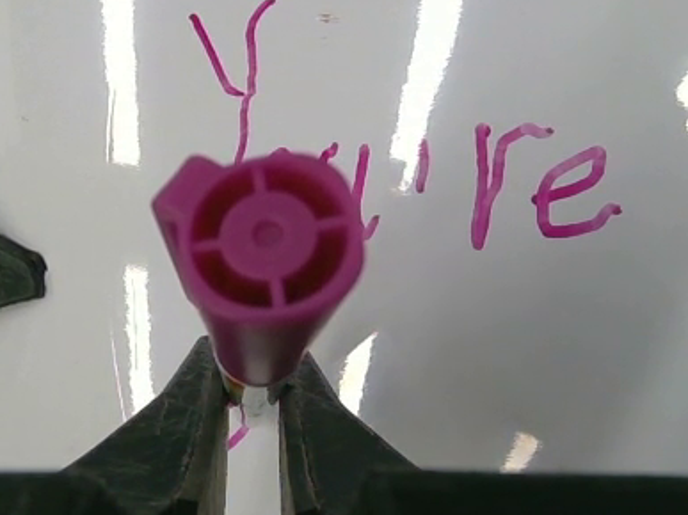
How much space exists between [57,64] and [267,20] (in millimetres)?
73

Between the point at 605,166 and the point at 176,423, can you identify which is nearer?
the point at 176,423

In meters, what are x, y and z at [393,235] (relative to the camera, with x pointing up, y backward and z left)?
(0.006, -0.181, -0.012)

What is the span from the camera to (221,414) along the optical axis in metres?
0.105

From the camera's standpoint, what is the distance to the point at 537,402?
0.174 meters

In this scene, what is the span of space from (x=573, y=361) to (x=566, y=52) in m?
0.071

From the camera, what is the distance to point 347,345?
0.189 metres

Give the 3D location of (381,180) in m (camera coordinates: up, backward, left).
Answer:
(0.020, -0.181, -0.009)

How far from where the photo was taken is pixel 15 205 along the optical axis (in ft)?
0.727

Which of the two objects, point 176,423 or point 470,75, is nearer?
point 176,423

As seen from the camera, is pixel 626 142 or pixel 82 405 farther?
pixel 82 405

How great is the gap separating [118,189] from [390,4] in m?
0.096

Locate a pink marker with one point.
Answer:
(262,261)

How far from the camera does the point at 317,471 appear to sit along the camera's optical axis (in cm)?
8.0

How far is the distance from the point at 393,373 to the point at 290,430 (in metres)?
0.092

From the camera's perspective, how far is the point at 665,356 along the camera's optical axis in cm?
16.3

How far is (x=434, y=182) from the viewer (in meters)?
0.177

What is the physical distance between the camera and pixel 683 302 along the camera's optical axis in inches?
6.35
